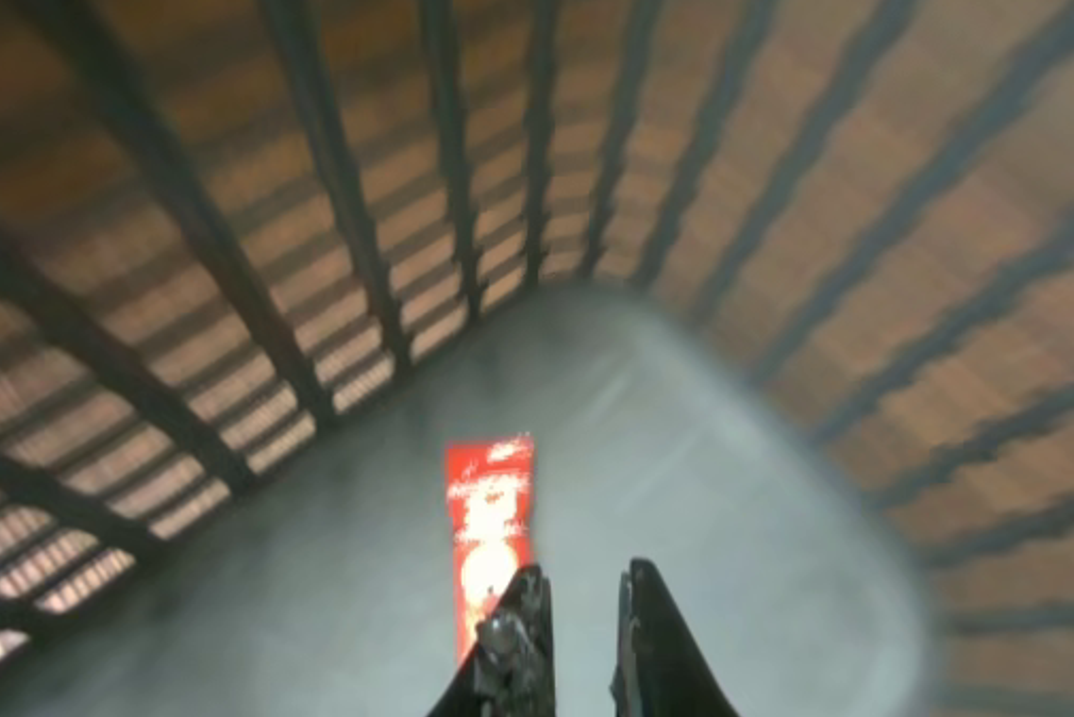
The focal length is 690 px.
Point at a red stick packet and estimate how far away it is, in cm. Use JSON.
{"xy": [488, 464], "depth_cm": 27.4}
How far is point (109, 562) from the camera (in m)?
0.22
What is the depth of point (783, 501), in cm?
28.7
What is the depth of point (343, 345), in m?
0.24
